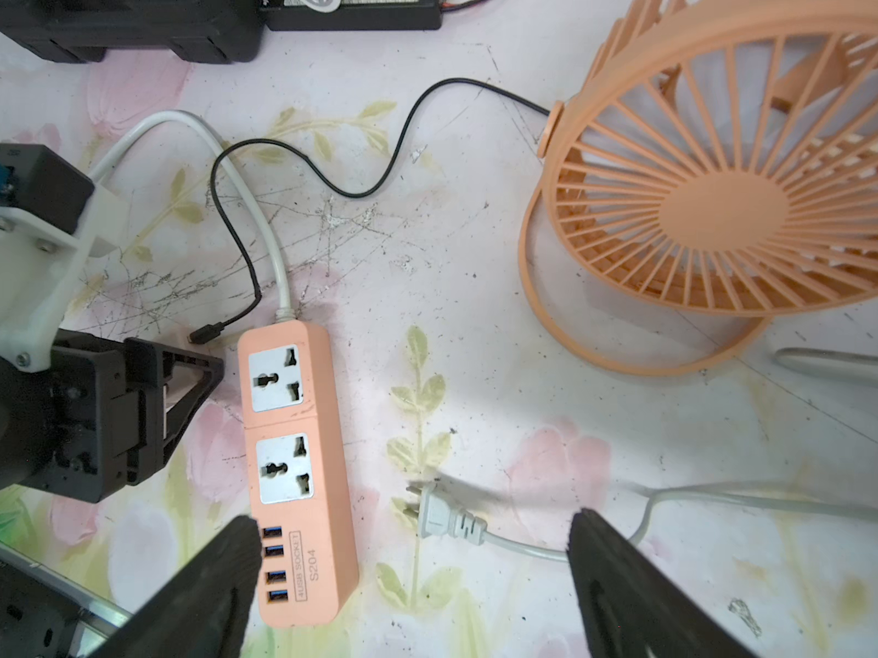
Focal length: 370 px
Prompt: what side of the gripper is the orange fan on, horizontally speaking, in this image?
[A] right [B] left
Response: A

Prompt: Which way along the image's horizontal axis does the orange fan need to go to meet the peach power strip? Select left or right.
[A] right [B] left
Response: B

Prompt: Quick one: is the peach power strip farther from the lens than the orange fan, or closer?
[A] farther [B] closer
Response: A

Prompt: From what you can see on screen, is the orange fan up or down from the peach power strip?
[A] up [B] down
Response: A

